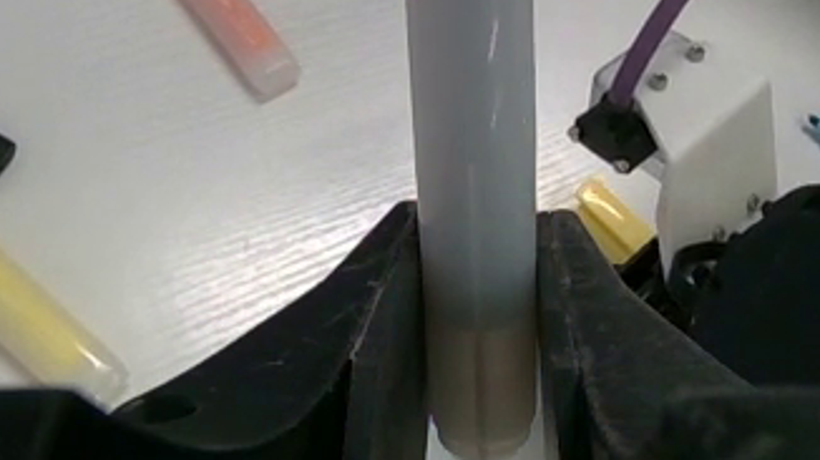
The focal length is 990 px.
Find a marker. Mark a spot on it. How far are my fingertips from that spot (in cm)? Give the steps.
Where the fingertips would meet: pixel (486, 224), depth ≈ 14.9 cm
Marker: pixel (469, 1), depth ≈ 10.1 cm
Ahead = object depth - fingertip depth = 10.1 - 14.9 = -4.8 cm
Right of the fingertips ≈ 0.0 cm
Down from the fingertips ≈ -2.8 cm
Straight-line distance = √(ahead² + right² + down²) = √((-4.8)² + 0.0² + (-2.8)²) = 5.6 cm
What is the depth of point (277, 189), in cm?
42.4
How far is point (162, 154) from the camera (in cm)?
41.6
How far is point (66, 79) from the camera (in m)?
0.42
